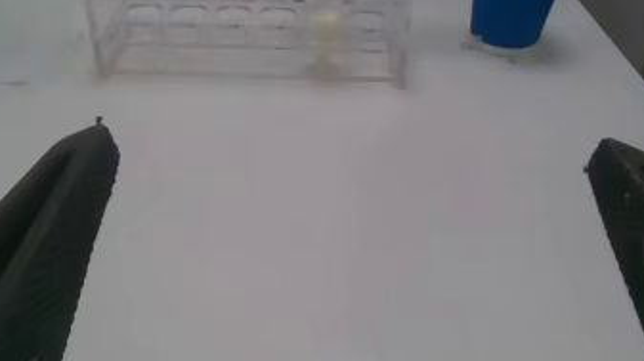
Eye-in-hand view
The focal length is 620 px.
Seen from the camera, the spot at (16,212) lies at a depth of nine centimetres.
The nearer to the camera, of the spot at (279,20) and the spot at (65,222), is the spot at (65,222).
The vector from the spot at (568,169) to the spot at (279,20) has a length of twenty-three centimetres.
